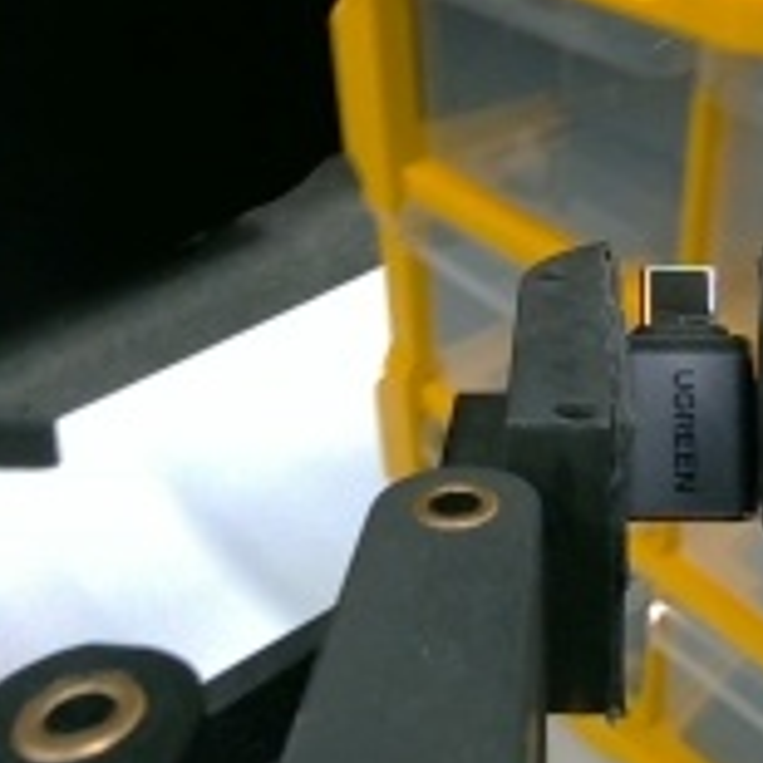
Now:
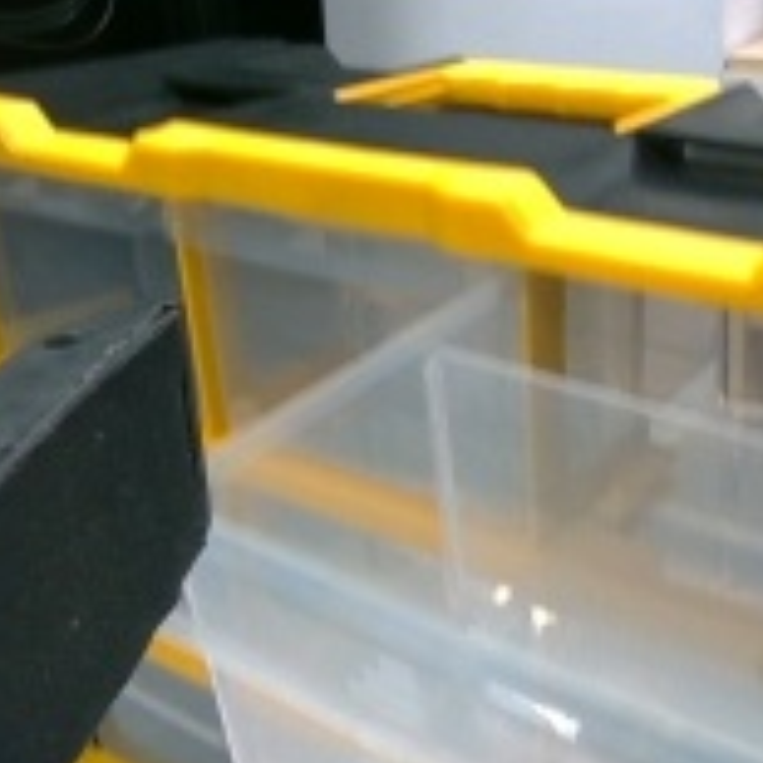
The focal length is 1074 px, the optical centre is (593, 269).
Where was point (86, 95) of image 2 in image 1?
out of view
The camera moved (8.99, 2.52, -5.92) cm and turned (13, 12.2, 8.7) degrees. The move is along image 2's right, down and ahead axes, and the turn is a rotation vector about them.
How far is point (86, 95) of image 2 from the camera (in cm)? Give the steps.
Same point in image 1: out of view, so can't triangulate
Estimated depth: about 36.9 cm
